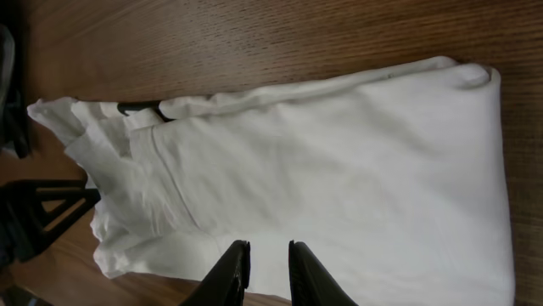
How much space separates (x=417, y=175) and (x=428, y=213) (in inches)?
1.05

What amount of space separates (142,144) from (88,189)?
0.095 metres

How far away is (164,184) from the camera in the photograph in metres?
0.282

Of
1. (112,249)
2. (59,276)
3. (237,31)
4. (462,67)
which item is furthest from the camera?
(59,276)

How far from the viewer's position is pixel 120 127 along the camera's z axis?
30.1cm

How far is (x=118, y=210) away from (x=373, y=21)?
13.14 inches

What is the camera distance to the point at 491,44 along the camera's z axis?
0.459 ft

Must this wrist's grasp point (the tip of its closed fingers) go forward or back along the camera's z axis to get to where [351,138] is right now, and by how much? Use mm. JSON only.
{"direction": "forward", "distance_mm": 90}

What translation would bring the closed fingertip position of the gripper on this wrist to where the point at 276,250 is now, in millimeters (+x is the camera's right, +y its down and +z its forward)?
(7, 54, 154)

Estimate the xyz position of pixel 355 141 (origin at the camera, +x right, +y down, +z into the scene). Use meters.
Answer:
(0.058, -0.007, 0.184)

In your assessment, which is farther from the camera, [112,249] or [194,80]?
[112,249]

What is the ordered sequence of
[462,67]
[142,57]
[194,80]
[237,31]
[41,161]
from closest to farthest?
[462,67], [237,31], [194,80], [142,57], [41,161]

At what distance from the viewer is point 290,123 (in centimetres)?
20.4

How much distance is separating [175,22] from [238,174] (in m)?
0.138

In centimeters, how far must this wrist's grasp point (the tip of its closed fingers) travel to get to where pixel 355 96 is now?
12.1

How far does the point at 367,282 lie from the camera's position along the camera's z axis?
0.707 ft

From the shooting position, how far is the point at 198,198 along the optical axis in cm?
26.6

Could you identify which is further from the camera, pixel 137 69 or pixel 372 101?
pixel 137 69

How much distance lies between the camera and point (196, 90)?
0.783 feet

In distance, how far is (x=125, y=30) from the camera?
25.7 centimetres

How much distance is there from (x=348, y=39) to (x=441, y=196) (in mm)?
113

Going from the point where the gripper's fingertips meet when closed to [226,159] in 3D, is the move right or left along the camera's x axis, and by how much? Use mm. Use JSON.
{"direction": "left", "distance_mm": 36}

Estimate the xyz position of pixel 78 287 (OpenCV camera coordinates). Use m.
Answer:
(-0.365, 0.259, 0.522)

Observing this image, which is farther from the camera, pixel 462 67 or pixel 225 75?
pixel 225 75

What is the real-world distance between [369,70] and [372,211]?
0.312 feet

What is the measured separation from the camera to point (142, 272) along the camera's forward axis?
1.191 ft

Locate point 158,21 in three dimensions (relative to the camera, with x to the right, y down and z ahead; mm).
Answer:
(-96, -112, 236)
